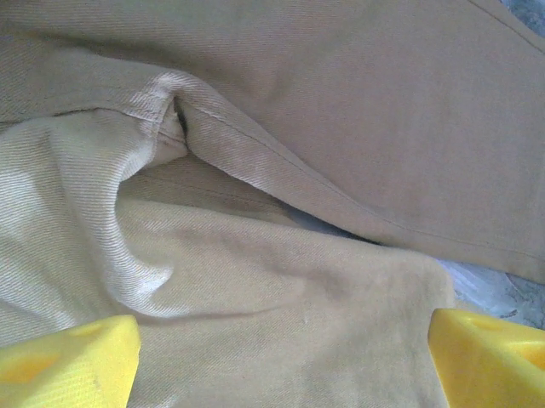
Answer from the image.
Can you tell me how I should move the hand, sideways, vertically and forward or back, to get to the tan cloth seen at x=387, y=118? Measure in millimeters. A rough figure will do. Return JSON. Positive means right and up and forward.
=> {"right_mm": 81, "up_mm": 21, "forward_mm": 191}
